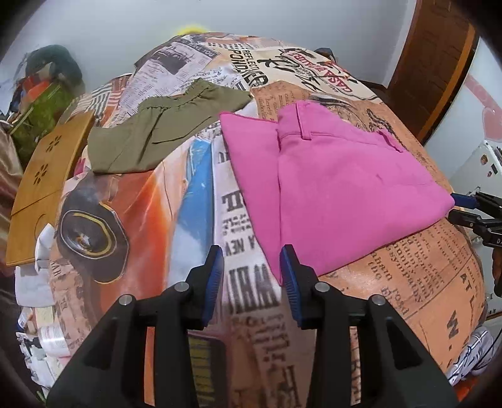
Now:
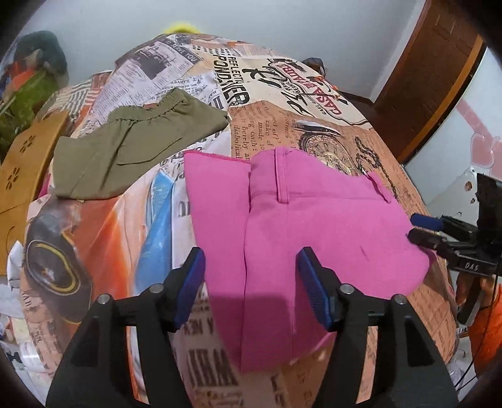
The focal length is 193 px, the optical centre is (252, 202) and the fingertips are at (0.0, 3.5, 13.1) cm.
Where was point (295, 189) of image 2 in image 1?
[315, 129]
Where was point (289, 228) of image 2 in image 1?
[313, 159]
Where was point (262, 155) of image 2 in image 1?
[286, 109]
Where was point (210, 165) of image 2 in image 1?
[243, 123]
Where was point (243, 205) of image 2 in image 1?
[274, 149]
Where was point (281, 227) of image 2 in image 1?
[307, 158]
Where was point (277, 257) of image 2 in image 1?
[305, 181]
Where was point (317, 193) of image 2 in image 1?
[334, 134]
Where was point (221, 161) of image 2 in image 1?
[251, 120]
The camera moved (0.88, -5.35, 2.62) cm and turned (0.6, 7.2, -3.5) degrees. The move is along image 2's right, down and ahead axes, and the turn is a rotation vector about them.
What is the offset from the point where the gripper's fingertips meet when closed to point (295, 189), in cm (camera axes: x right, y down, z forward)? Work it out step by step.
Match in image 1: (315, 129)
Lens distortion: too large to triangulate
Depth by eye: about 15.1 cm
Right of the camera = (x - centre x) * depth / focal length = (295 - 252) * 15.1 / 193 = 3.4 cm
Down from the camera = (y - centre y) * depth / focal length = (189 - 202) * 15.1 / 193 = -1.0 cm
Offset = (right, down, depth) - fingertips = (3.4, -1.0, 15.1) - (0.0, 3.5, 13.1) = (3.4, -4.5, 2.0) cm
Between the fingers? no
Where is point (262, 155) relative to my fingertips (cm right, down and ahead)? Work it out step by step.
Match in image 1: (286, 109)
Lens distortion: too large to triangulate
Depth by eye: about 16.8 cm
Right of the camera = (x - centre x) * depth / focal length = (262 - 252) * 16.8 / 193 = 0.9 cm
Down from the camera = (y - centre y) * depth / focal length = (155 - 202) * 16.8 / 193 = -4.1 cm
Offset = (right, down, depth) - fingertips = (0.9, -4.1, 16.8) - (0.0, 3.5, 13.1) = (0.9, -7.6, 3.7) cm
Between the fingers? no
